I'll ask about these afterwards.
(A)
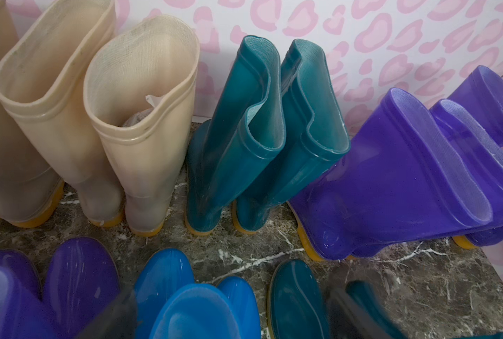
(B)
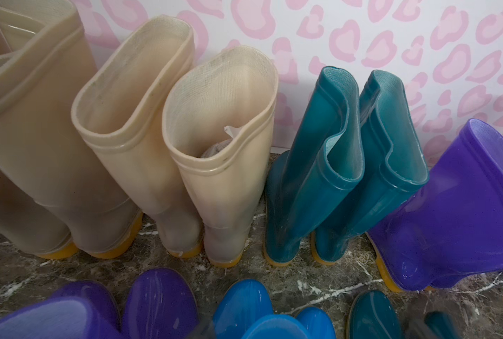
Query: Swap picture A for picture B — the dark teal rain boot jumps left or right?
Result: right
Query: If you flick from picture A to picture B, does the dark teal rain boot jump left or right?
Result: right
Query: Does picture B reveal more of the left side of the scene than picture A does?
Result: yes
